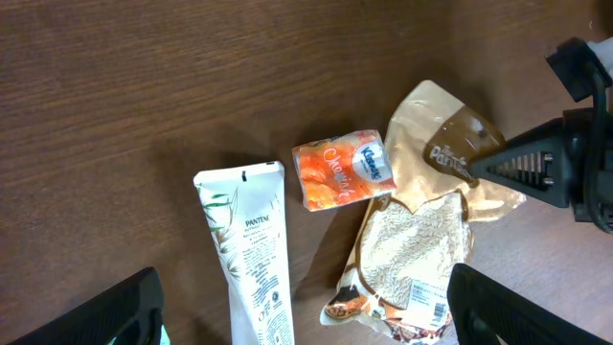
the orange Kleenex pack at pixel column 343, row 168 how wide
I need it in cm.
5.2 centimetres, roughly.

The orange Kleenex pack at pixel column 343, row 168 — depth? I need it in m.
Roughly 0.247 metres from the viewpoint.

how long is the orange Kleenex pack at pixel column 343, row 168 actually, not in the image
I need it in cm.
7.4 centimetres or so.

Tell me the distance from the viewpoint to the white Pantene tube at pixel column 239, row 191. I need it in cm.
It's about 22.3 centimetres away.

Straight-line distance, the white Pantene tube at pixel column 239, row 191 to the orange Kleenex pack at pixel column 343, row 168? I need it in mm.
82 millimetres or so.

